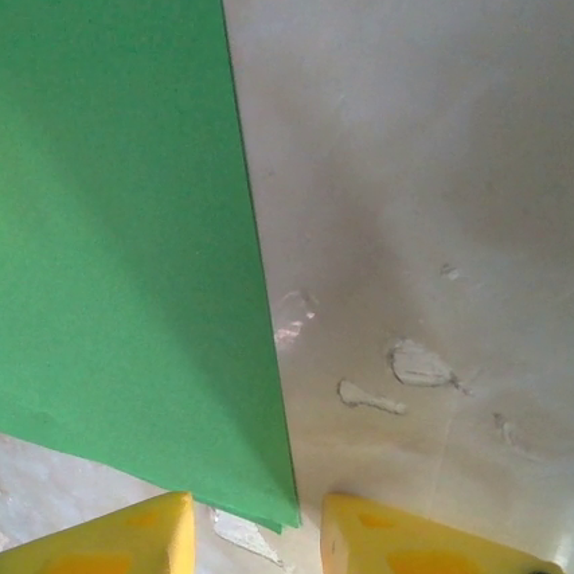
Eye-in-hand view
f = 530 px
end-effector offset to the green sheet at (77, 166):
3.3 centimetres left, then 5.6 centimetres up, then 2.9 centimetres forward
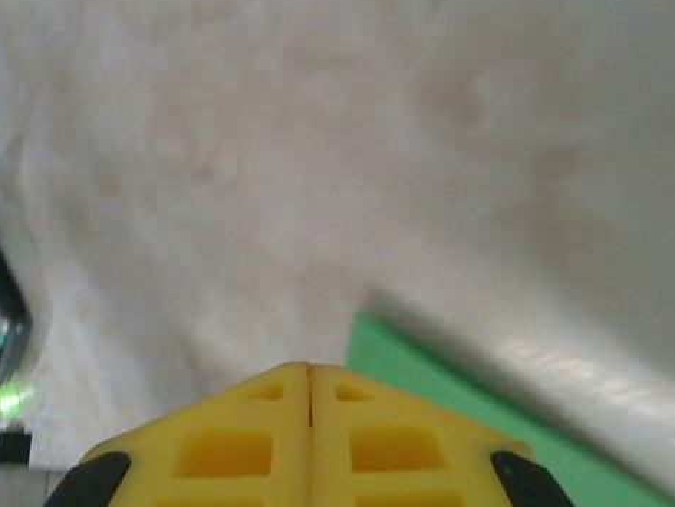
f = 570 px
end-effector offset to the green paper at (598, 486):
5.1 centimetres right, then 1.9 centimetres down, then 0.3 centimetres back
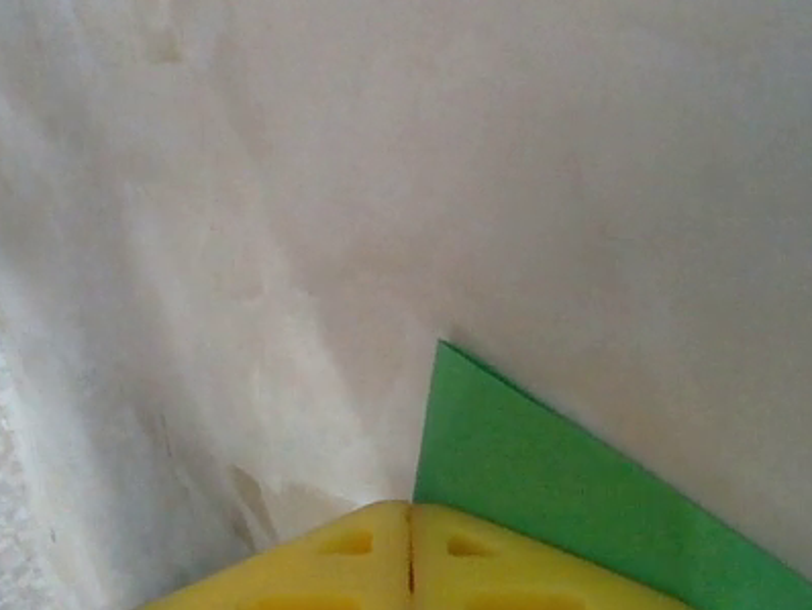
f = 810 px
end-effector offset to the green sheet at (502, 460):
0.9 centimetres right, then 1.8 centimetres up, then 0.6 centimetres back
